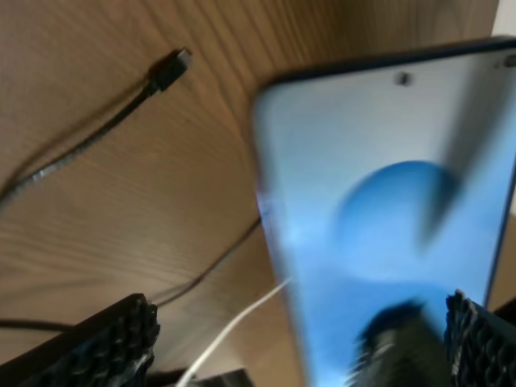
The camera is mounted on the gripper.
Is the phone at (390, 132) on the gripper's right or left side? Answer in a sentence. To center on the phone at (390, 132), the arm must translate right.
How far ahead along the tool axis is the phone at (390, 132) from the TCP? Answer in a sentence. Looking down the gripper's axis, the fingertips are behind the phone at (390, 132) by 1.5 centimetres.
